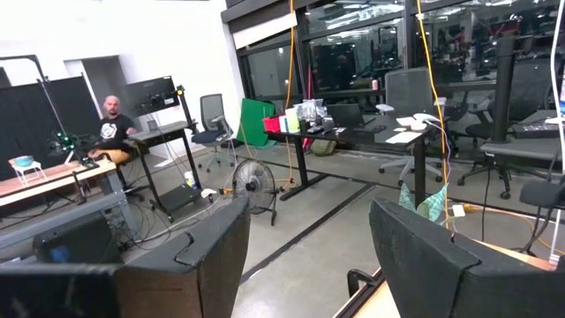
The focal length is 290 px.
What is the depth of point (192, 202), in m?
3.38
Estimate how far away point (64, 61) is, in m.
4.41
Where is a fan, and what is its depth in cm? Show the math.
Location: (253, 180)
Edge pixels: (253, 213), (257, 159)
Apparent span = sqrt((257 - 253)^2 + (213 - 159)^2) = 54 px
True span: about 57.5 cm
Depth = focal length * true span / apparent span = 290 * 57.5 / 54 = 308.8 cm
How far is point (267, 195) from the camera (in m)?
3.04
